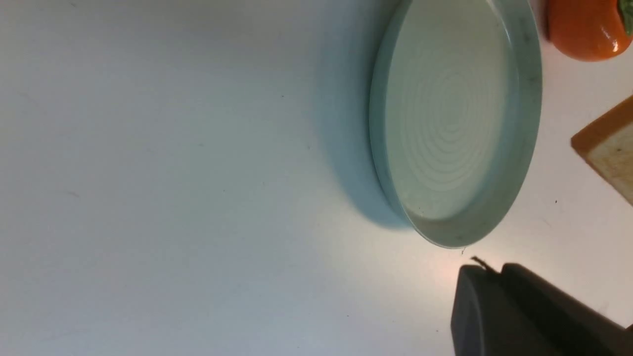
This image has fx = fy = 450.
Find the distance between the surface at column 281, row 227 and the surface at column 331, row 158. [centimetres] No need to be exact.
Around 5 centimetres.

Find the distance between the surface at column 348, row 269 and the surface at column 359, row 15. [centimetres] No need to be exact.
Around 14 centimetres.

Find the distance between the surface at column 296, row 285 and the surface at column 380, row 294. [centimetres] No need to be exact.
Around 7 centimetres.

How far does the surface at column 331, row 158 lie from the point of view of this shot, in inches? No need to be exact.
It's about 9 inches away.

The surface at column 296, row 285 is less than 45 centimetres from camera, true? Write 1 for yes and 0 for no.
1

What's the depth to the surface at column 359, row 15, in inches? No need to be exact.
Depth: 9 inches.

